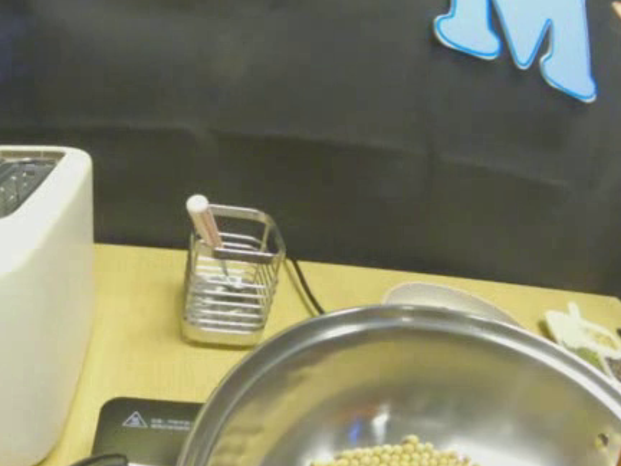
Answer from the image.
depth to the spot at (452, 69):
0.61 m
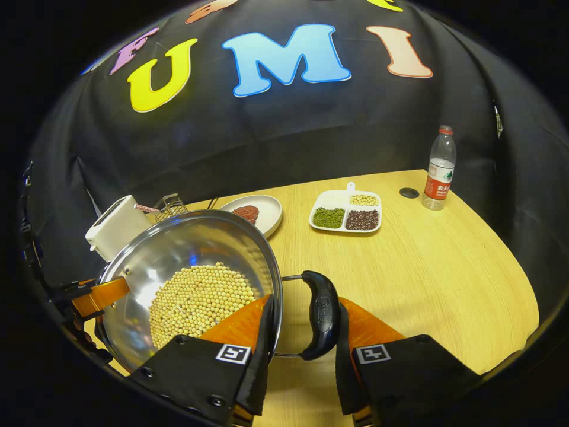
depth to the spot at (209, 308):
0.18 m
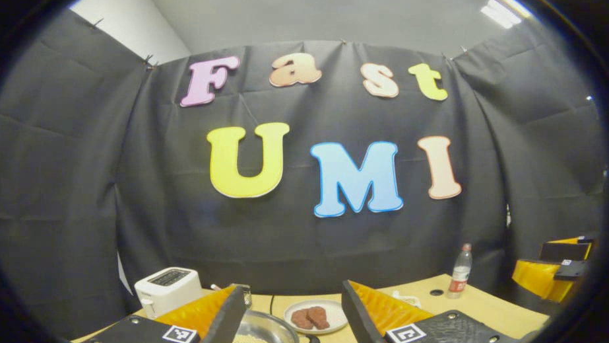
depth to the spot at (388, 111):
0.92 m
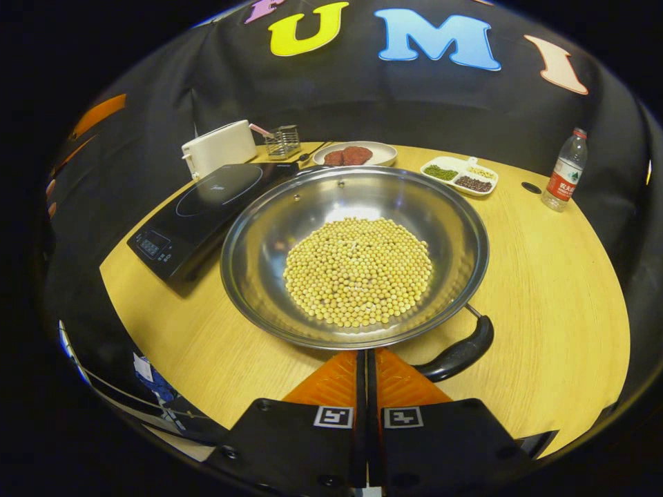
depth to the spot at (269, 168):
0.44 m
